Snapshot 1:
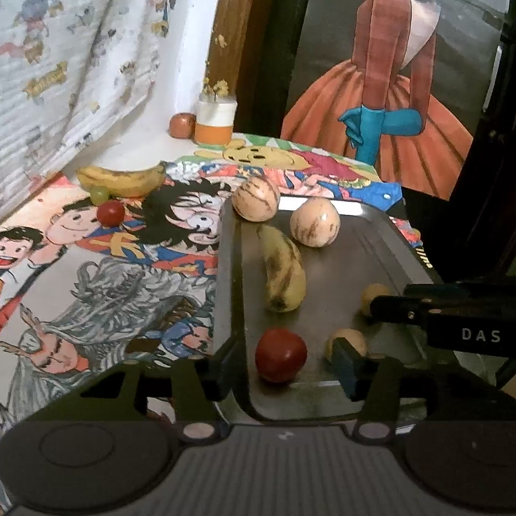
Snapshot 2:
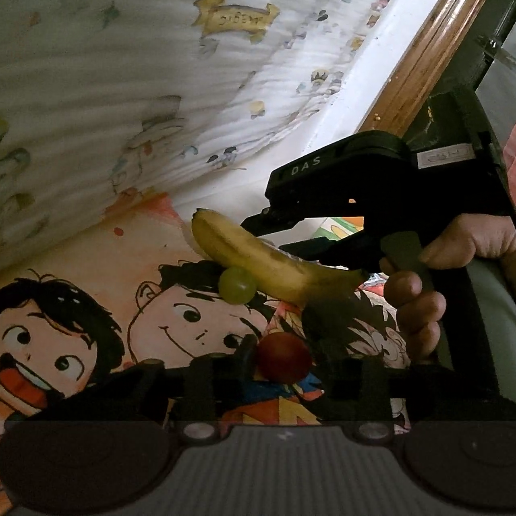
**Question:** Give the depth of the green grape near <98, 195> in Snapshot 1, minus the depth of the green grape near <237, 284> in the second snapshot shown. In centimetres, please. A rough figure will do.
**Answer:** 10 centimetres.

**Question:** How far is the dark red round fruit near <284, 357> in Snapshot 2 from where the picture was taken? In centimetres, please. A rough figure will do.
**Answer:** 15 centimetres.

